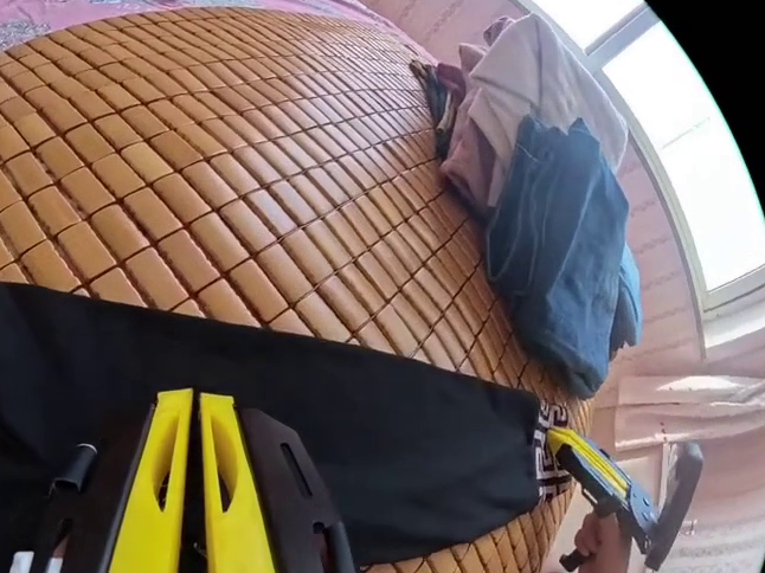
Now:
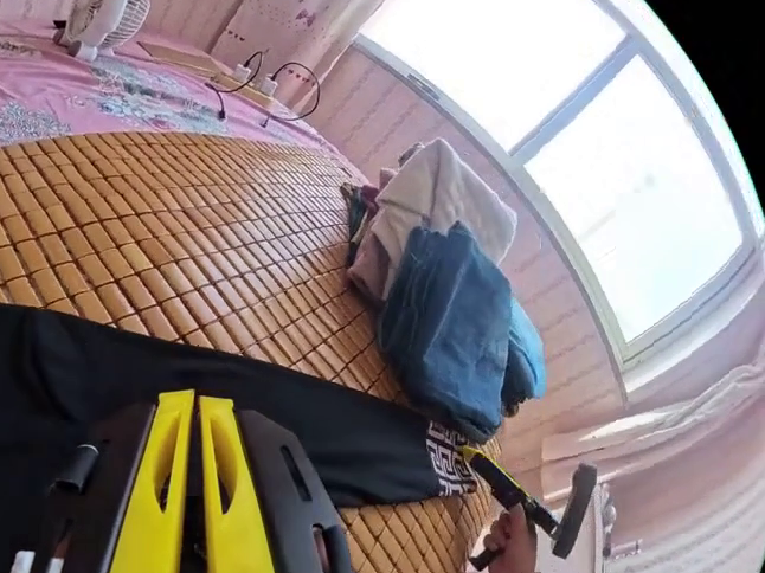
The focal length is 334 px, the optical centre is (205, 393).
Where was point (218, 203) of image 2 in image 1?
[259, 79]
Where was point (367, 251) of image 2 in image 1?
[466, 141]
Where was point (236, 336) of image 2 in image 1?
[305, 265]
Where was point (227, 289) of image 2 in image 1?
[287, 194]
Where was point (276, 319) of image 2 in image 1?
[359, 233]
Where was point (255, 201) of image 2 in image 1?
[309, 76]
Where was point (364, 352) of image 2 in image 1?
[471, 279]
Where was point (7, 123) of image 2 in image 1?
out of view
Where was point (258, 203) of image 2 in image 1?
[314, 77]
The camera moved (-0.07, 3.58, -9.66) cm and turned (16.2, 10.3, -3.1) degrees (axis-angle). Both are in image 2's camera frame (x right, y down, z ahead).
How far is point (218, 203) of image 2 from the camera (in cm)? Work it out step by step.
Match in image 1: (259, 79)
Lens distortion: too large to triangulate
Depth by eye ≈ 42.3 cm
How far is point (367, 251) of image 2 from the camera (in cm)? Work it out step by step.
Match in image 1: (466, 141)
Lens distortion: too large to triangulate
Depth by eye ≈ 43.2 cm
